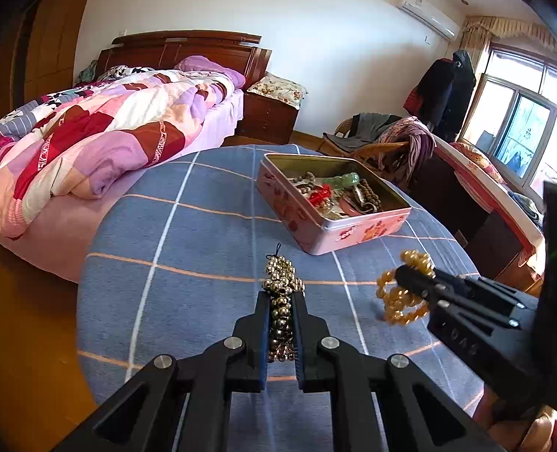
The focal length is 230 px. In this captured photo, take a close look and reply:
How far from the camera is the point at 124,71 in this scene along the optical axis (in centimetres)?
136.4

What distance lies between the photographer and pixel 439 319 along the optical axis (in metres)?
0.092

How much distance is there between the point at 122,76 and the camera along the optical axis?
1371 mm

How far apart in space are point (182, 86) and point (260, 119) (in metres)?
1.313

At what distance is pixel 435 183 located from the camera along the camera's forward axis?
4.405ft

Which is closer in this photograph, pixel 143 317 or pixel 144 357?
pixel 144 357

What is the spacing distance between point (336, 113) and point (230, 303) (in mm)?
2564

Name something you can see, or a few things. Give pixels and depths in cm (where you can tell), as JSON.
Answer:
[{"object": "blue checked tablecloth", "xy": [202, 262], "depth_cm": 19.3}, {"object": "patchwork quilt", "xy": [109, 132], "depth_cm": 42.3}, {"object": "pink tin box", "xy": [365, 231], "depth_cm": 26.6}, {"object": "bracelet", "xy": [398, 307]}]

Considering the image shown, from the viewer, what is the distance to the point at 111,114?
0.549m

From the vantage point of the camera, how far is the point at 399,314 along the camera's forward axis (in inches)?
6.72

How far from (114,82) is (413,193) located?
7.043 feet

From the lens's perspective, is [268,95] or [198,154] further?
[268,95]

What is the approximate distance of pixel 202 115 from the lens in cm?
82.2

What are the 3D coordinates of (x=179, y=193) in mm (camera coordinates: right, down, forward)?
(-116, -39, 249)

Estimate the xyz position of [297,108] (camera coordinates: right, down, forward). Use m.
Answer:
(0.170, -1.078, 1.899)

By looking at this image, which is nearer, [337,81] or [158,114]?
[158,114]

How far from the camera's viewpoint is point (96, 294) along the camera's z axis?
129mm

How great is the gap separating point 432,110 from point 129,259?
2.421 m
